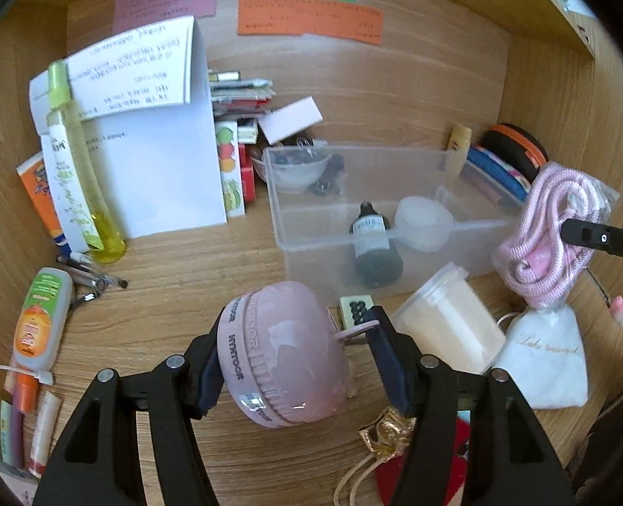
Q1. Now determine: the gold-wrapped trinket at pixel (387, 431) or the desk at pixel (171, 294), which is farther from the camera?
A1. desk

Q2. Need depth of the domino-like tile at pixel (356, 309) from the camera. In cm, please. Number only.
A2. 18.1

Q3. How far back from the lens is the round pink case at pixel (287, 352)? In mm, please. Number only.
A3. 82

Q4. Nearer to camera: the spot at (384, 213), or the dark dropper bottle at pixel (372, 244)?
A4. dark dropper bottle at pixel (372, 244)

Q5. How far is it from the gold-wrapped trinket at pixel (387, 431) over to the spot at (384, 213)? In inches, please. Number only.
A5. 9.9

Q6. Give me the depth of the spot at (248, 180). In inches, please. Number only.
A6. 10.7

